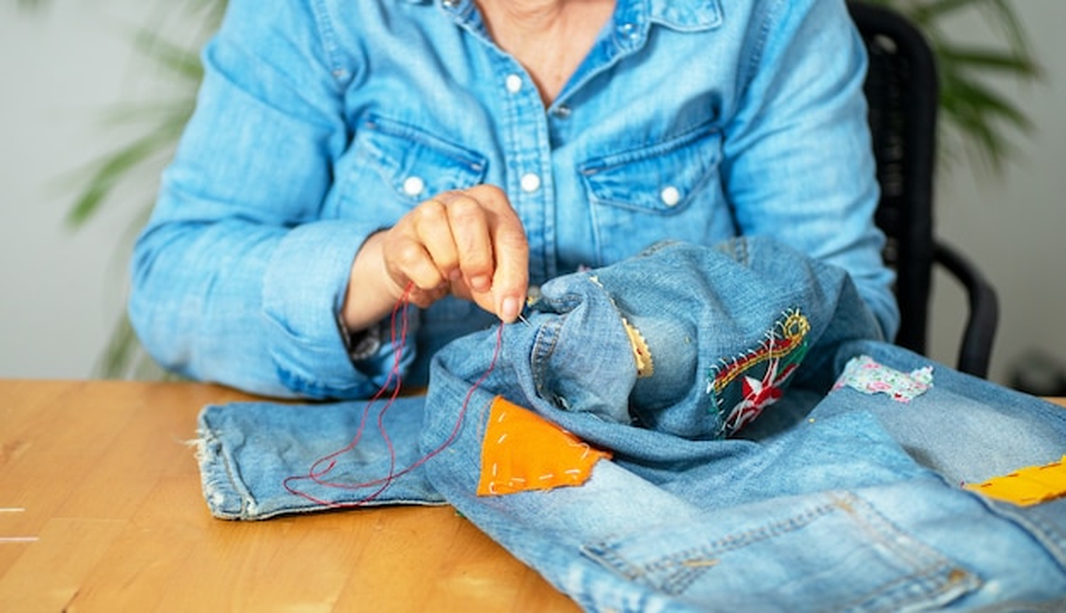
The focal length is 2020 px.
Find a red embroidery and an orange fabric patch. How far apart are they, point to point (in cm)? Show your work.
Red embroidery: at (758, 373), depth: about 130.8 cm
Orange fabric patch: at (530, 453), depth: about 122.7 cm
Offset across the image: about 15.4 cm
Depth offset = 130.8 - 122.7 = 8.1 cm
Total distance = sqrt(offset across the image^2 + depth offset^2) = sqrt(15.4^2 + 8.1^2) = 17.4 cm
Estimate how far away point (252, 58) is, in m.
1.516
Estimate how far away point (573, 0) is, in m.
1.563
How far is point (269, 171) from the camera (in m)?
1.522
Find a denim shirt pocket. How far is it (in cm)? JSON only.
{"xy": [656, 193], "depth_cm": 155.4}
